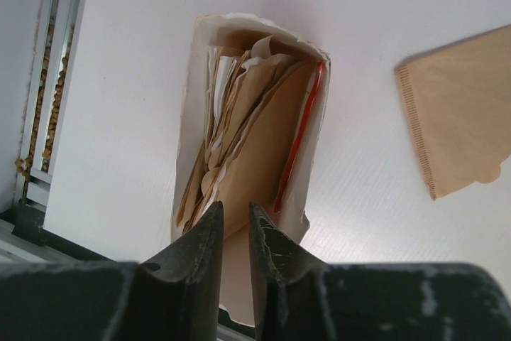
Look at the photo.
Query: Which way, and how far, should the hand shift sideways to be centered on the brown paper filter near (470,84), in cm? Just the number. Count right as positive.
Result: +17.1
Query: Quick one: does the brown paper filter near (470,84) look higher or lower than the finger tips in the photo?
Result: higher
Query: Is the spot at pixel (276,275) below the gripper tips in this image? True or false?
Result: true
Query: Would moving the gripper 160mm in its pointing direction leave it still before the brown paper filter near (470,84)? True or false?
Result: false
